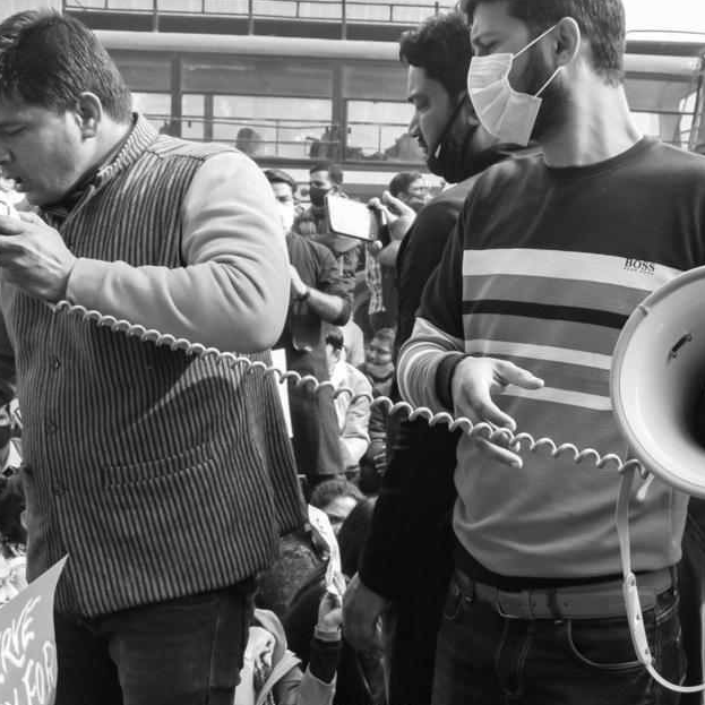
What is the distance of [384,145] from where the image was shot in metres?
15.9

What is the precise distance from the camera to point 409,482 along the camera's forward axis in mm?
2649

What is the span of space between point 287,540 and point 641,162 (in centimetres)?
288

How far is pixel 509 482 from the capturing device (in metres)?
2.27

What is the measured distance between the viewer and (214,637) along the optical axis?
240 centimetres

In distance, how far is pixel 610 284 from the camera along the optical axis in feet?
7.13

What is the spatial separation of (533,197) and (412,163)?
45.2ft

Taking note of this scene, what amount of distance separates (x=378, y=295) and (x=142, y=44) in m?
7.86

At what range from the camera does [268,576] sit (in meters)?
4.71

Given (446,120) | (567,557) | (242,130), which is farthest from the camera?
(242,130)

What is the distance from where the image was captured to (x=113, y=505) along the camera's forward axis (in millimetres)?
2388

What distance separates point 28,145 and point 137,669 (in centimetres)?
91

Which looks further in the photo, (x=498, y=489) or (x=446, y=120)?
(x=446, y=120)

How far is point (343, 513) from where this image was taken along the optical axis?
602 cm

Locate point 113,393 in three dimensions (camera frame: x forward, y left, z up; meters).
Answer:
(2.38, 0.40, -0.07)

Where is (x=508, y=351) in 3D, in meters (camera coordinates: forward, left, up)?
(2.28, -0.25, 0.00)

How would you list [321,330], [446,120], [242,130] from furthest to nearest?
[242,130]
[321,330]
[446,120]

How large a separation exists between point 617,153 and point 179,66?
13953 mm

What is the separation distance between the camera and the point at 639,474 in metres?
2.18

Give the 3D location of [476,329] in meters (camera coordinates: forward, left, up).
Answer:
(2.36, -0.21, 0.04)

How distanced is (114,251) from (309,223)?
8504 millimetres
